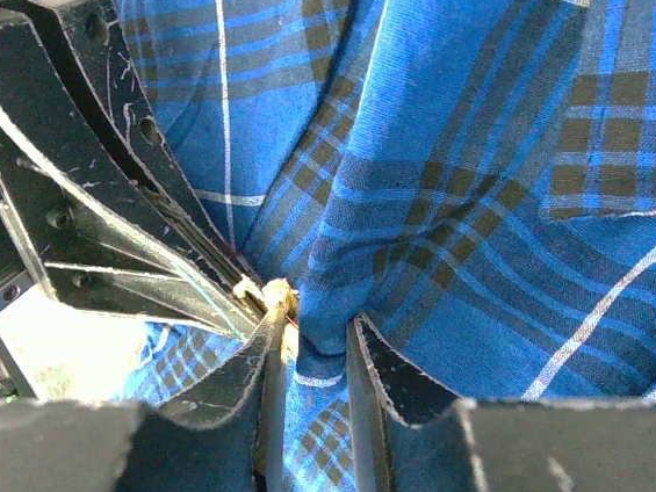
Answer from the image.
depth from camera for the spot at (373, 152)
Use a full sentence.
The photo places the spot at (373, 152) at a depth of 4.1 inches.
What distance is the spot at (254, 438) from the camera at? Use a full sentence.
From the viewpoint of this photo, the spot at (254, 438) is 3.1 inches away.
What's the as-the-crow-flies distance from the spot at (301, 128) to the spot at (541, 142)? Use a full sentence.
In the real scene, the spot at (301, 128) and the spot at (541, 142) are separated by 2.9 inches, point to point.
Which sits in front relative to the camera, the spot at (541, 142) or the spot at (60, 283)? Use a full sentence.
Of the spot at (60, 283) and the spot at (541, 142), the one nearer the lens is the spot at (541, 142).
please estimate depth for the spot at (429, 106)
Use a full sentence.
The scene depth at the spot at (429, 106) is 4.0 inches.
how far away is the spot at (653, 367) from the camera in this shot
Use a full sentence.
The photo places the spot at (653, 367) at a depth of 4.3 inches.
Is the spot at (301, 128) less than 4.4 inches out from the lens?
No
